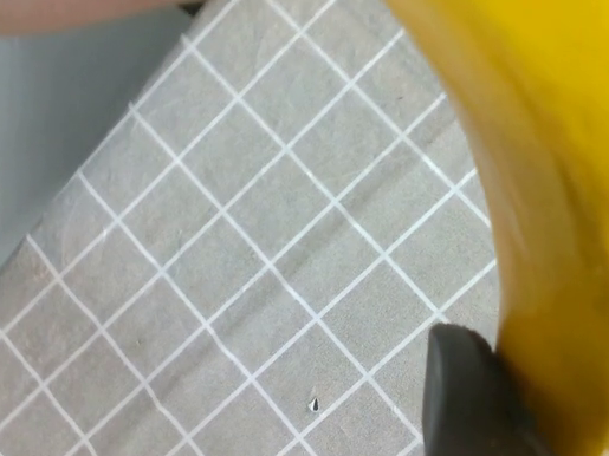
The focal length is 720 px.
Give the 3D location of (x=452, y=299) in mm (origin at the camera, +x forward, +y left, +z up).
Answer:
(353, -73, -35)

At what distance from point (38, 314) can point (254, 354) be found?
0.447ft

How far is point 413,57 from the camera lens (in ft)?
1.216

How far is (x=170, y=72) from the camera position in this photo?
0.411 m

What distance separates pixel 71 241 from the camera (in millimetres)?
420

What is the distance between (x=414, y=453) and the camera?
35.2 centimetres

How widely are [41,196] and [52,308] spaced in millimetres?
67

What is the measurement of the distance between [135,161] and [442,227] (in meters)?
0.179

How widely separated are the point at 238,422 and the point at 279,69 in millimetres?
192

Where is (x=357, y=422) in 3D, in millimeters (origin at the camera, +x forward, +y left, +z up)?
(361, -27, -99)

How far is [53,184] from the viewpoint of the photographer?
1.408 ft

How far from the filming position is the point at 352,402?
363 mm

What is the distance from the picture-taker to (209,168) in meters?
0.399

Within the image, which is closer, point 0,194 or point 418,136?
point 418,136

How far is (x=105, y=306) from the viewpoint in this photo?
41.0 centimetres

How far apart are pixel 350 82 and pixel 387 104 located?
0.93 inches

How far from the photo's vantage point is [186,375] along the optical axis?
1.284 feet

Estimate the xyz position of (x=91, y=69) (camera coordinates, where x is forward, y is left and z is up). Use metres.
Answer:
(0.426, 0.125, 0.093)

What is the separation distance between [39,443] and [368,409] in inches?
7.66
